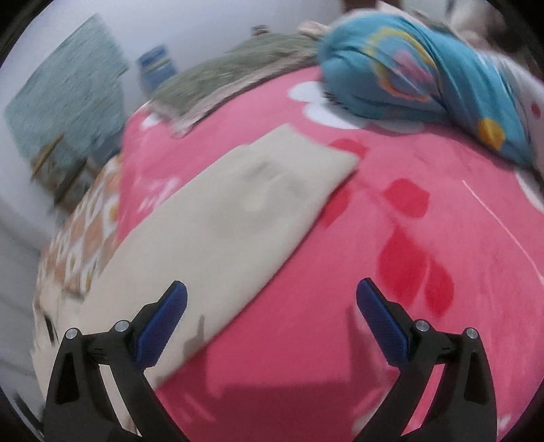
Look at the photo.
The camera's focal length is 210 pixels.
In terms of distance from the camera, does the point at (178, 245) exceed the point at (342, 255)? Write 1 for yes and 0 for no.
1
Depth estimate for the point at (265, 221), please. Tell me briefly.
In camera coordinates, the point at (265, 221) has a depth of 6.6 in.
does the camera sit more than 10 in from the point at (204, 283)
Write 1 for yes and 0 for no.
0
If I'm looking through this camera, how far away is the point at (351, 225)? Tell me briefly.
The estimated depth of the point at (351, 225) from the camera is 6.2 in.
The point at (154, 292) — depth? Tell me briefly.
From the viewpoint of this photo, the point at (154, 292) is 6.0 in away.
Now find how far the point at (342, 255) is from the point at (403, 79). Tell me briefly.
The point at (403, 79) and the point at (342, 255) sit about 8.4 in from each other.
